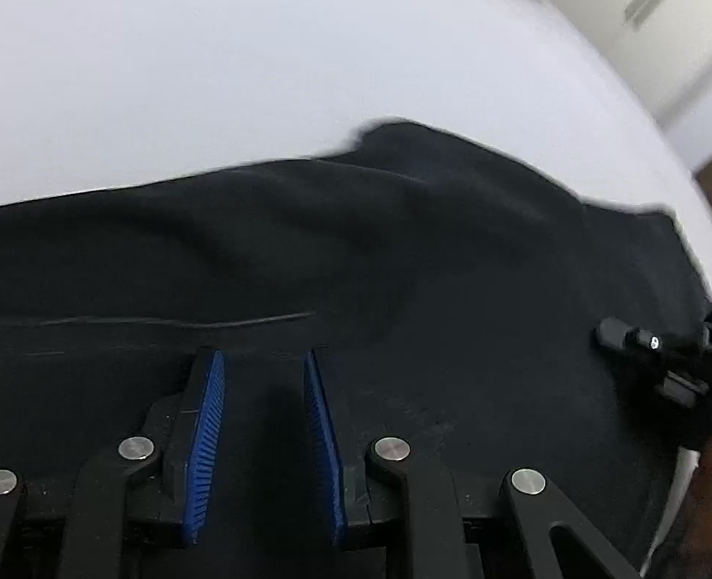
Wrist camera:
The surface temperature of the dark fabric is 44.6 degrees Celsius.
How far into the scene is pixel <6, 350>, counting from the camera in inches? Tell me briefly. Estimated at 3.5 in.
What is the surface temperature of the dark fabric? 44.6 degrees Celsius
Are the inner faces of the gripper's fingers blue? Yes, the inner faces of the gripper's fingers are blue.
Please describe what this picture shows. A gripper with two blue-padded fingers is positioned over a piece of dark fabric spread on a white surface, with part of another dark mechanical device visible at the right edge.
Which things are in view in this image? Gripper fingers, dark fabric, white surface, dark mechanical device
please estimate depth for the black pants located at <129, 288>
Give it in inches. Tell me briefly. That's 4.5 in.
